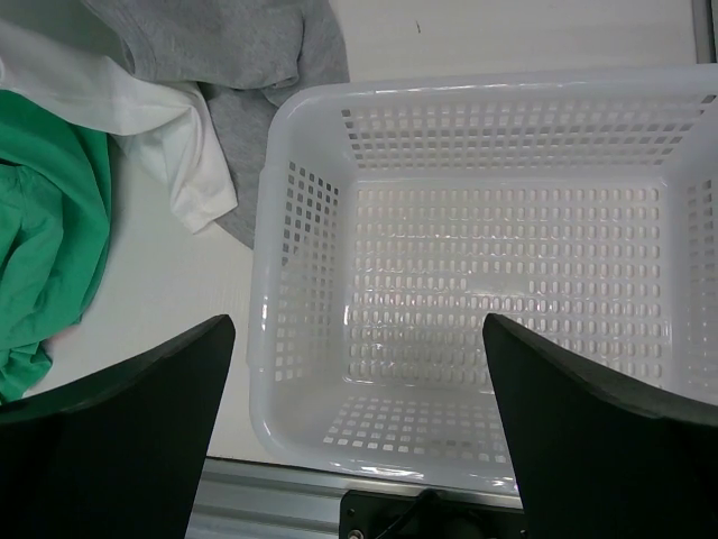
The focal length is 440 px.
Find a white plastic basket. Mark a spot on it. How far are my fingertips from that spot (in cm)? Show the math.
Where the fingertips would meet: pixel (356, 327), depth ≈ 14.9 cm
White plastic basket: pixel (544, 199), depth ≈ 37.6 cm
Ahead = object depth - fingertip depth = 37.6 - 14.9 = 22.7 cm
Right of the fingertips ≈ 16.0 cm
Down from the fingertips ≈ -8.3 cm
Total distance = √(ahead² + right² + down²) = √(22.7² + 16.0² + (-8.3)²) = 29.0 cm
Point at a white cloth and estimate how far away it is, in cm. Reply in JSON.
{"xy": [158, 122], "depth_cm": 39.5}
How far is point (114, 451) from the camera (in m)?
0.08
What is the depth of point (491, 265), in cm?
37.6
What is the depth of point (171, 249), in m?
0.44
